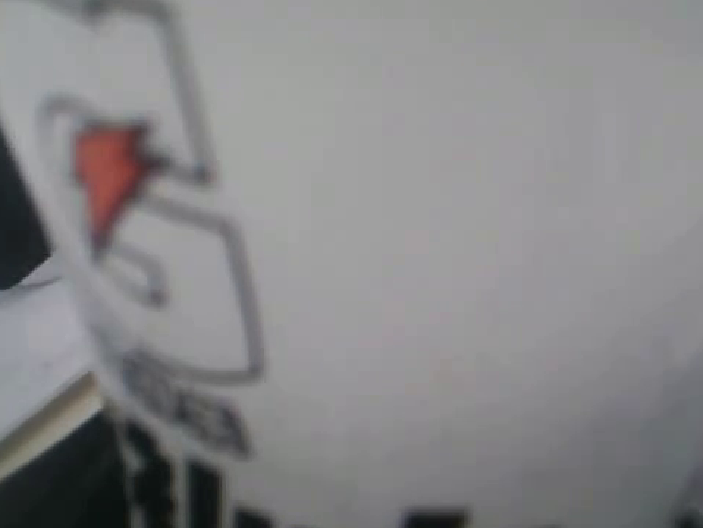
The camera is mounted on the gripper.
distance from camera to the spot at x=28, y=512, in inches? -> Around 2.7 in
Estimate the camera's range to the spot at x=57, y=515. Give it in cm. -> Around 6.8 cm
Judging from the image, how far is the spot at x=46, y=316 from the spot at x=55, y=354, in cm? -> Around 2.0 cm
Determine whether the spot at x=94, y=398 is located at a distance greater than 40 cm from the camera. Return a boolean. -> False
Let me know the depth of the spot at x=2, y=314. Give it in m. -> Around 0.243 m
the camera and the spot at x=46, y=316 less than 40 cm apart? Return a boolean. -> True
